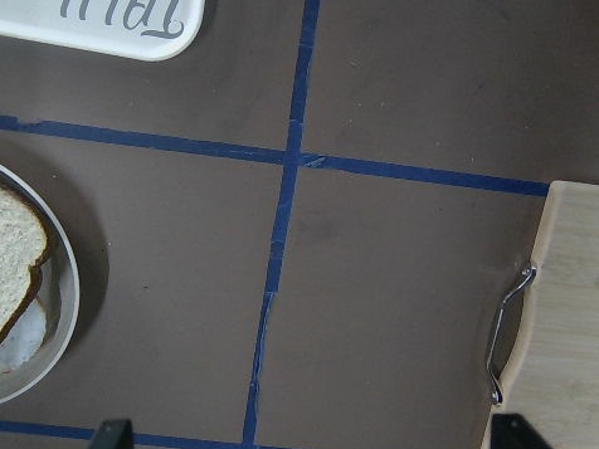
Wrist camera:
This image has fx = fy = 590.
(1) How far into the scene is point (92, 44), counting from the camera, in m? Round it.
Solution: Roughly 0.38 meters
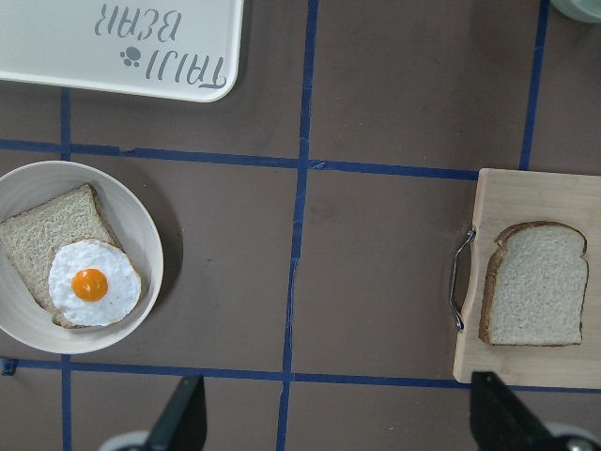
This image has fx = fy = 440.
(2) How far into the scene is point (107, 50), counting from the camera, in m? Round it.
Solution: Roughly 0.44 meters
